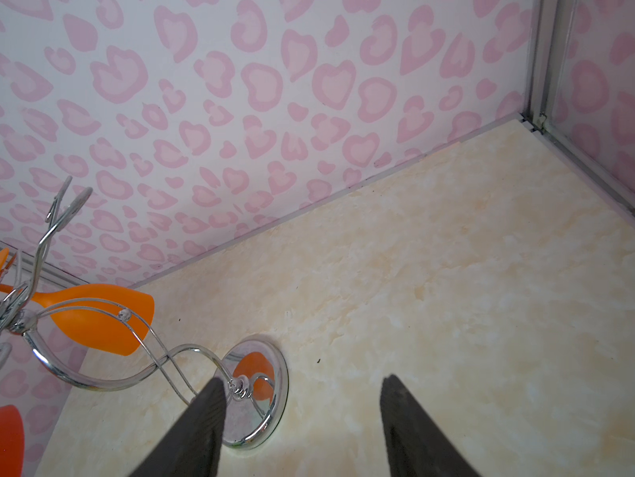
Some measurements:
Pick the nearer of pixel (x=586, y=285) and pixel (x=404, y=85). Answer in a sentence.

Of pixel (x=586, y=285) and pixel (x=404, y=85), nearest the camera position is pixel (x=586, y=285).

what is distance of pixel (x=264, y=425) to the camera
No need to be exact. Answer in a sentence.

Pixel (x=264, y=425) has a depth from the camera of 15 inches.

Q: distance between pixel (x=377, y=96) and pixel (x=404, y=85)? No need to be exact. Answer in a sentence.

Pixel (x=377, y=96) and pixel (x=404, y=85) are 2 inches apart.

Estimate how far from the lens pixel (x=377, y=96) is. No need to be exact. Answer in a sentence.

In this image, the depth of pixel (x=377, y=96) is roughly 19 inches.

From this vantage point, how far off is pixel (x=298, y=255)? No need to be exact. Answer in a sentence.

In camera coordinates, pixel (x=298, y=255) has a depth of 21 inches.

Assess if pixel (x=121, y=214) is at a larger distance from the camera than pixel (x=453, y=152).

Yes.

